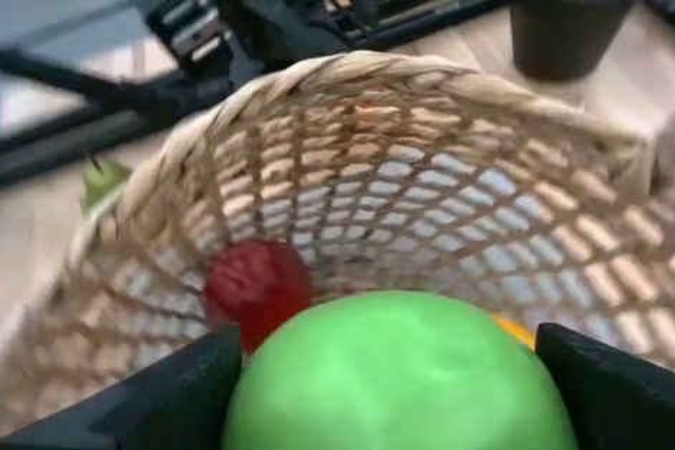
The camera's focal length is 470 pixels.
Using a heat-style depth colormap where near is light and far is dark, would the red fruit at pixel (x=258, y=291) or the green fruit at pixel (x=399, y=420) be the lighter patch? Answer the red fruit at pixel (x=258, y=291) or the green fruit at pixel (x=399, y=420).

the green fruit

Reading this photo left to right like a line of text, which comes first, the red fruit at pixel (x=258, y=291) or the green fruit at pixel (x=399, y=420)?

the red fruit

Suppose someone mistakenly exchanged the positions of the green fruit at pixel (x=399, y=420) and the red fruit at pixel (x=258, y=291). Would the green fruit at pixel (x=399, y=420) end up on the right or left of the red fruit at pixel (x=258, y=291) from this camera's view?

left

